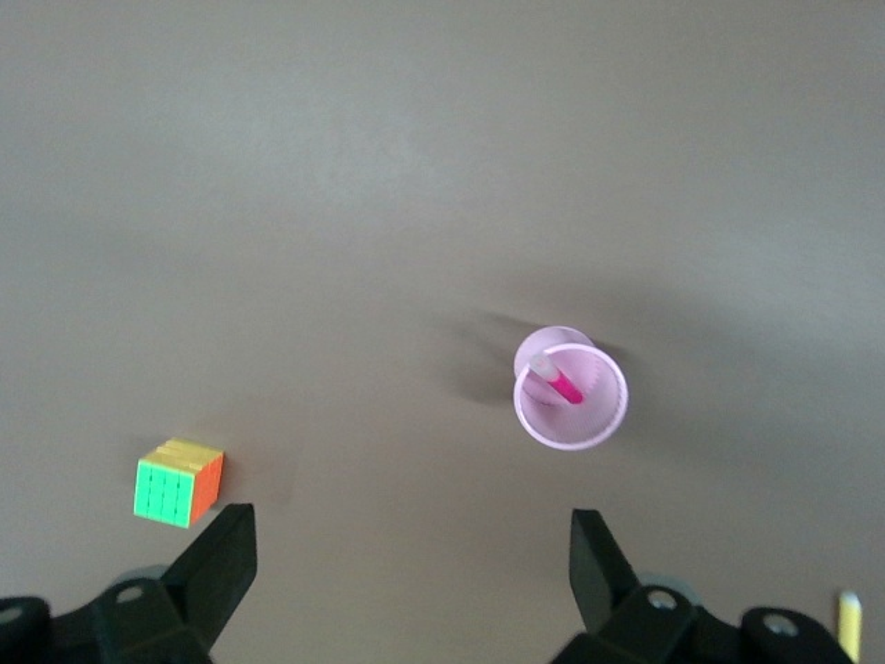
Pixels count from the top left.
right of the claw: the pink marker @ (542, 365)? Yes.
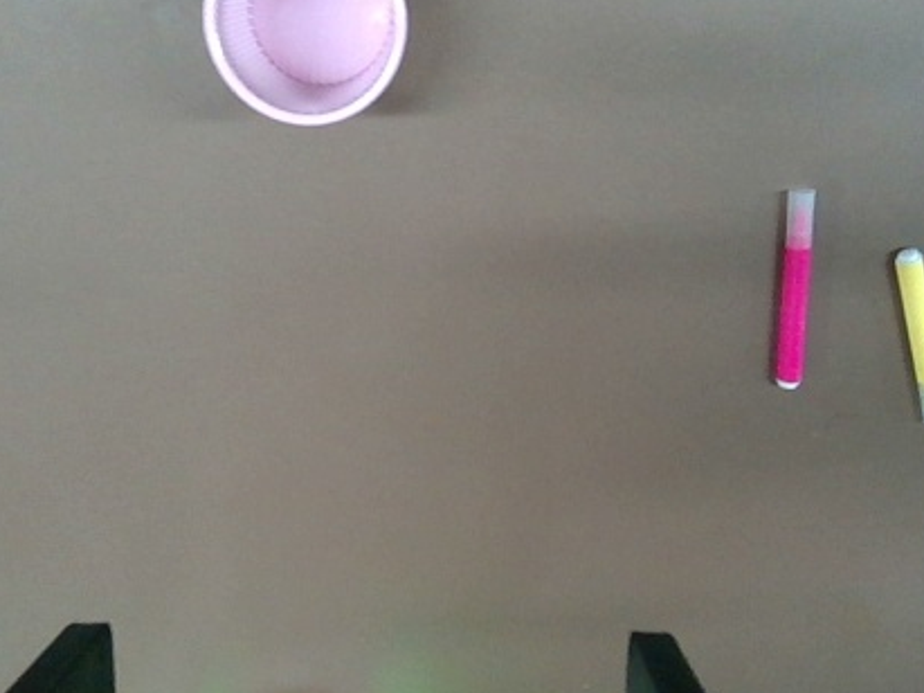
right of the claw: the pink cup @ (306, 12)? No.
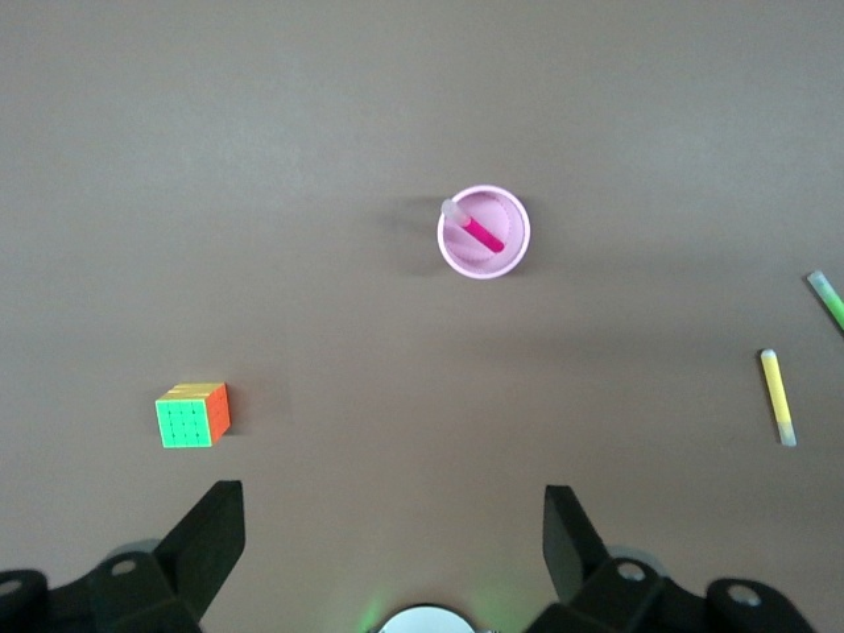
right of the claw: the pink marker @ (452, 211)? Yes.
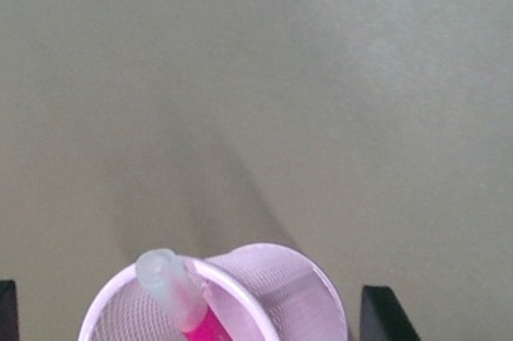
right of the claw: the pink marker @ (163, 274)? No.
